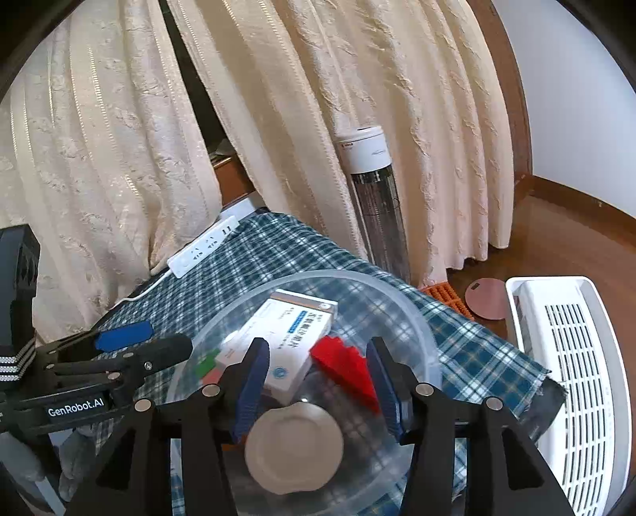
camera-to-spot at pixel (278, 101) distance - 40.1 cm
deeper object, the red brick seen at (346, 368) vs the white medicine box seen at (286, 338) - The white medicine box
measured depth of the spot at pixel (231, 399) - 7.2 cm
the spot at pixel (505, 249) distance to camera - 113.9 cm
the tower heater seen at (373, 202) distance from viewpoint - 58.8 cm
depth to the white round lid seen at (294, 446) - 12.7 cm
